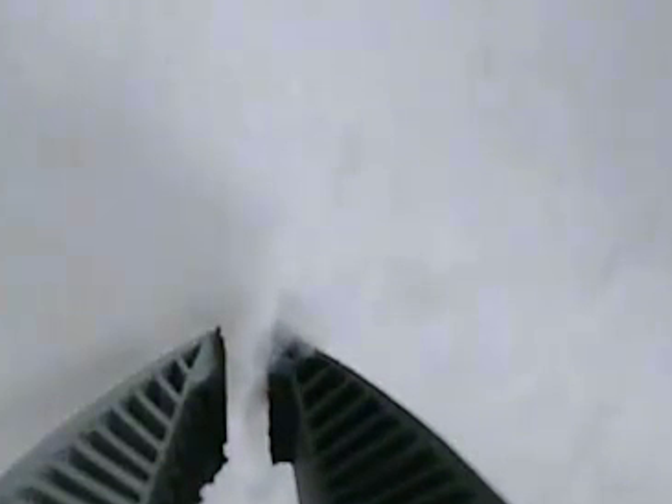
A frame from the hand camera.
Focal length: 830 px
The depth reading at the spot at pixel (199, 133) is 13.5 centimetres.
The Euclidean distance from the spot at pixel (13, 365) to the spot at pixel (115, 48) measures 5.5 centimetres.
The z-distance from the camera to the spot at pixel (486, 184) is 13.9 centimetres.
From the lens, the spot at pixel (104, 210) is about 13.5 centimetres away.
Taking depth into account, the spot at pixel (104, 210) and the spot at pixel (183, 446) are 4.8 centimetres apart.
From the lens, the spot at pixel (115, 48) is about 13.2 centimetres away.
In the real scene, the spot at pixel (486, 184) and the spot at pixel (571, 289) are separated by 2.2 centimetres, point to point.
